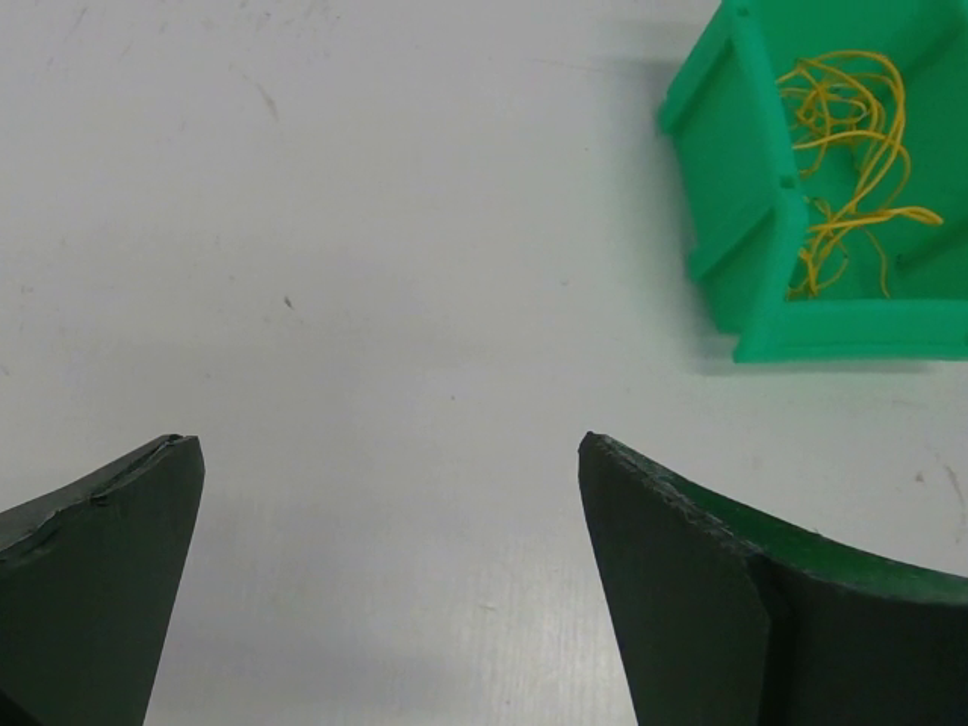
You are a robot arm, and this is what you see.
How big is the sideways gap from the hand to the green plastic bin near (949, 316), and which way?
Just about 0.243m right.
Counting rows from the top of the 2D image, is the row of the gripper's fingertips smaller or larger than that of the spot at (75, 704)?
The row number is smaller for the gripper's fingertips.
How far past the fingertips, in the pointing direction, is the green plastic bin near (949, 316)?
0.118m along the approach axis.
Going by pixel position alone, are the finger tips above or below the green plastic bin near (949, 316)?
The finger tips appear below the green plastic bin near (949, 316) in the 2D image.
